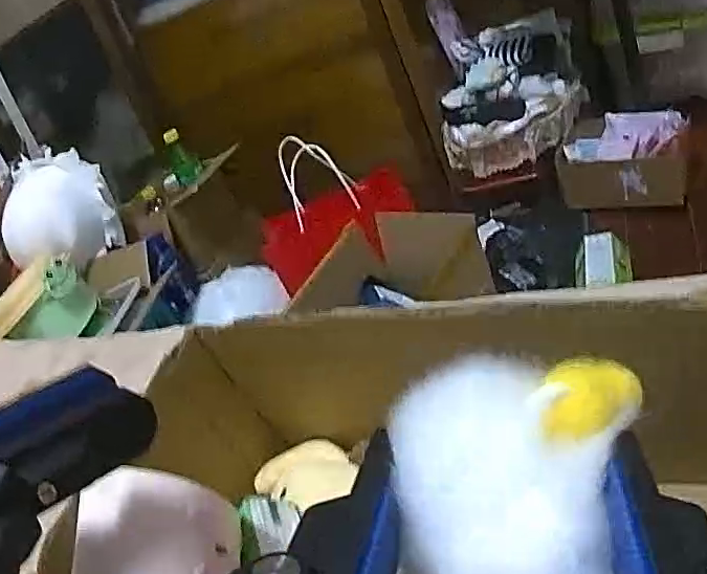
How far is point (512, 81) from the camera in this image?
1171mm

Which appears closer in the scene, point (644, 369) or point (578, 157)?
point (644, 369)

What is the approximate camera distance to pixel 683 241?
101.0 cm

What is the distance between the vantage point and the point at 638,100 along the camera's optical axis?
1.165 m

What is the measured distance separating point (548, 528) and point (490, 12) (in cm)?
143.3

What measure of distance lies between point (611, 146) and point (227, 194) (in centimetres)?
75.7

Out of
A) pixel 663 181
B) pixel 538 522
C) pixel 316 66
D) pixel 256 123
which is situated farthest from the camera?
pixel 256 123

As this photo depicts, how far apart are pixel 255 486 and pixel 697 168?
116.0 cm

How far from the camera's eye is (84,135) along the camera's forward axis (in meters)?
1.777

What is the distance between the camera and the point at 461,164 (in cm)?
121.5

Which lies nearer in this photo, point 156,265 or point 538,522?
point 538,522

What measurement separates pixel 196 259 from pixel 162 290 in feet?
0.665

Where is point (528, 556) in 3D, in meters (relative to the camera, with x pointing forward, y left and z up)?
(0.089, -0.025, -0.041)

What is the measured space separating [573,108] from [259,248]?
70.5cm

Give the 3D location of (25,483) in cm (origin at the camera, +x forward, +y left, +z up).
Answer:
(13.2, 7.9, -4.4)

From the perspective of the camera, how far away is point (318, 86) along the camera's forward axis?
1411 millimetres

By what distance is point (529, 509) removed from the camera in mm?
92

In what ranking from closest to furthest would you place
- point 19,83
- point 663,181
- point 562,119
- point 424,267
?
point 424,267
point 663,181
point 562,119
point 19,83

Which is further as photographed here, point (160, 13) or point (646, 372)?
point (160, 13)

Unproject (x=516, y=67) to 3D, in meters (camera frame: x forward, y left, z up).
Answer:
(1.182, -0.305, 0.430)

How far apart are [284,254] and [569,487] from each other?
867mm

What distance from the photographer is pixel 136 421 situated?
0.539 feet

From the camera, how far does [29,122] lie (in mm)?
1720
